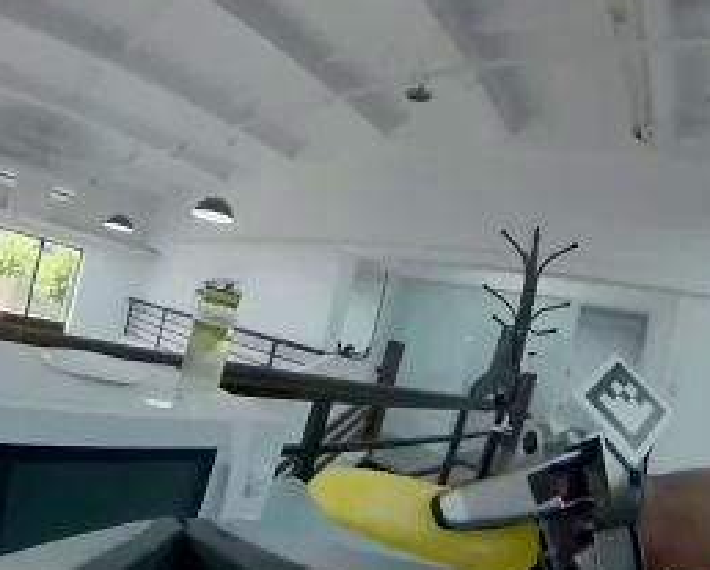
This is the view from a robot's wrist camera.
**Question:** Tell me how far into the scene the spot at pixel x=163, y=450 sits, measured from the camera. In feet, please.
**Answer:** 1.3

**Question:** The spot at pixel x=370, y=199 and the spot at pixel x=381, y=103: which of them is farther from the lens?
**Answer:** spot at pixel x=370, y=199

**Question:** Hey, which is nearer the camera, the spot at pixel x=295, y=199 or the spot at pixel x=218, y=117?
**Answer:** spot at pixel x=218, y=117

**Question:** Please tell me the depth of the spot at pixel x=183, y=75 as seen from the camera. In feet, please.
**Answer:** 13.9

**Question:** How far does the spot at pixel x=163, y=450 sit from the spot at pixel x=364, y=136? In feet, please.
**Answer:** 17.3

